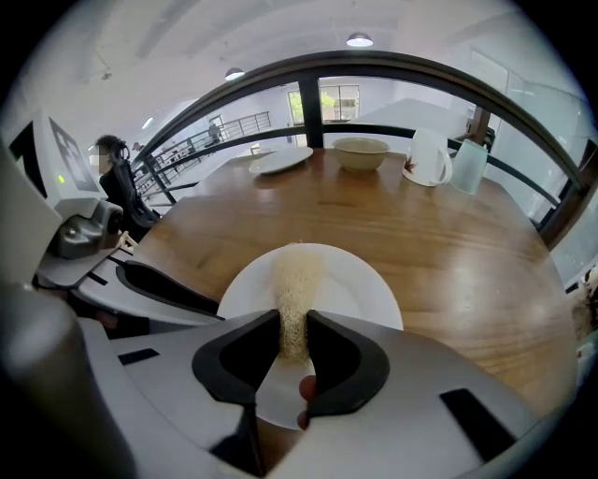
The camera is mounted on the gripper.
Say which is more distant from the camera: the surface at column 257, row 277 or the round white ceramic plate at pixel column 360, row 286. -> The surface at column 257, row 277
Say which is more distant from the camera: the surface at column 253, row 266 or the surface at column 375, row 316. -> The surface at column 253, row 266
Say which is more distant from the camera: the surface at column 238, row 115 or the surface at column 357, row 239. -> The surface at column 238, row 115
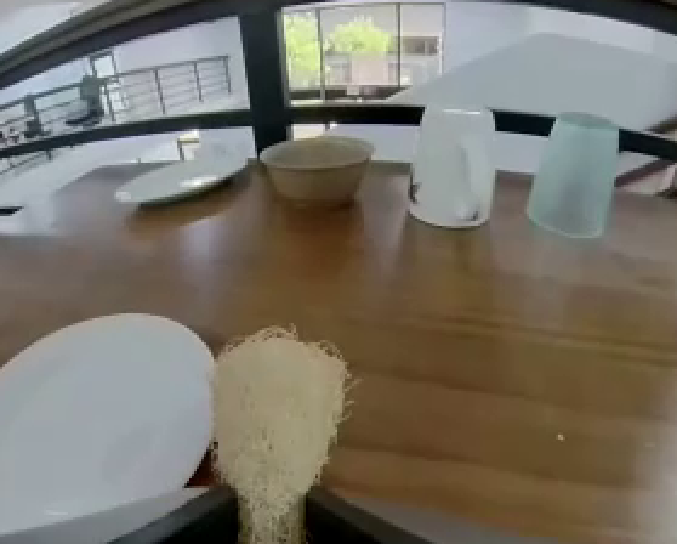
Say which is more distant from the camera: the sponge at pixel column 277, row 399 or the surface at column 387, row 127. -> The surface at column 387, row 127
Say which is more distant from the camera: the surface at column 387, row 132 or the surface at column 530, row 49. -> The surface at column 530, row 49
Say which is more distant from the camera: the surface at column 343, row 171 or the surface at column 23, row 44. -> The surface at column 23, row 44
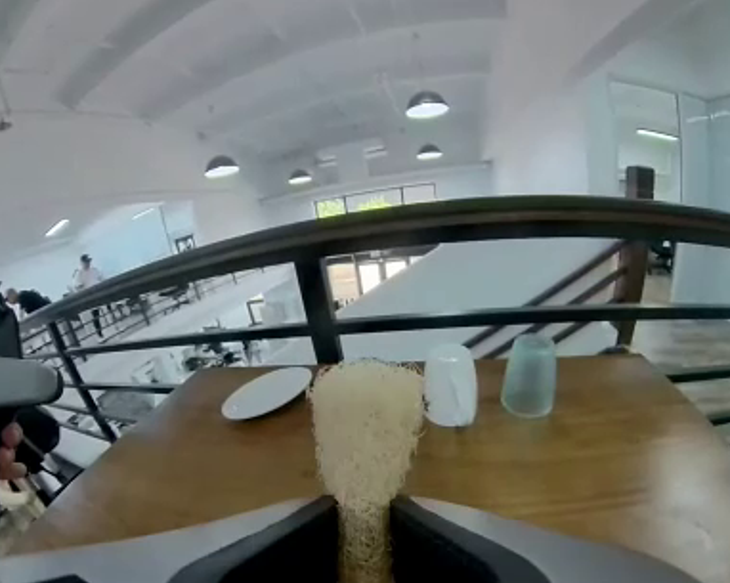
Say which is more distant from the camera: the surface at column 165, row 517 or the sponge at pixel column 365, row 419. -> The surface at column 165, row 517
Say which is more distant from the camera: the surface at column 503, row 421 or the surface at column 522, row 494. -> The surface at column 503, row 421
Say which is more distant from the camera: the surface at column 518, row 161 or the surface at column 365, row 197. -> The surface at column 365, row 197
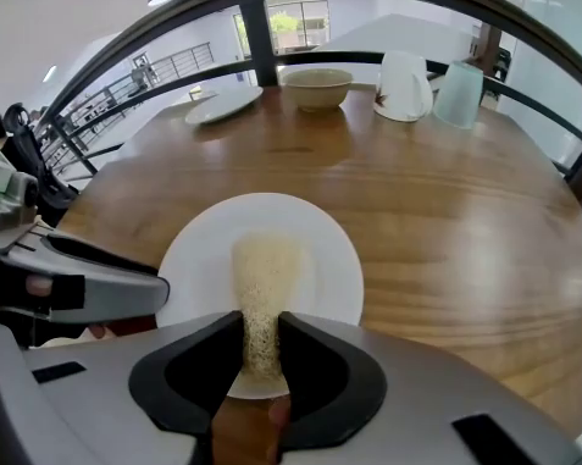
Say which is more distant from the camera: the sponge at pixel column 265, row 273 or the surface at column 201, row 82. -> The surface at column 201, row 82
Say which is more distant from the camera: the surface at column 155, row 302 or the surface at column 118, row 104. -> The surface at column 118, row 104
Say which is more distant from the camera: the surface at column 377, row 137 or the surface at column 162, row 94. -> The surface at column 162, row 94
